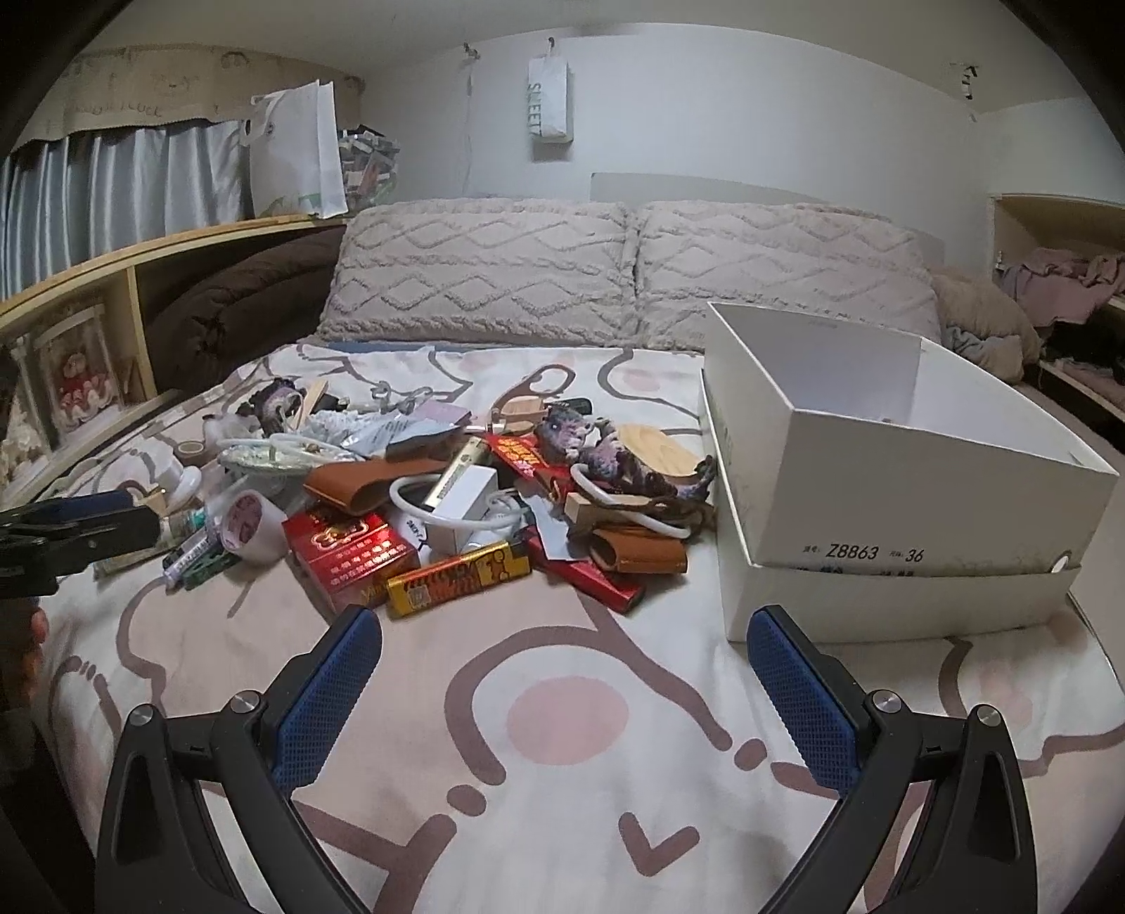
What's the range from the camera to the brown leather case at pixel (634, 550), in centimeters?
Maybe 20.9 cm.
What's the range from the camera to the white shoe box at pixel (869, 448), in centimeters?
Maybe 13.0 cm.
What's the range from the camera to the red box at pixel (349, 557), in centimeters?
Maybe 20.7 cm.
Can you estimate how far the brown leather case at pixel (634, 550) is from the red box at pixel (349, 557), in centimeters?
About 14.7 cm, straight-line.
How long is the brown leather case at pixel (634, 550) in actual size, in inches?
My estimate is 2.0 in.
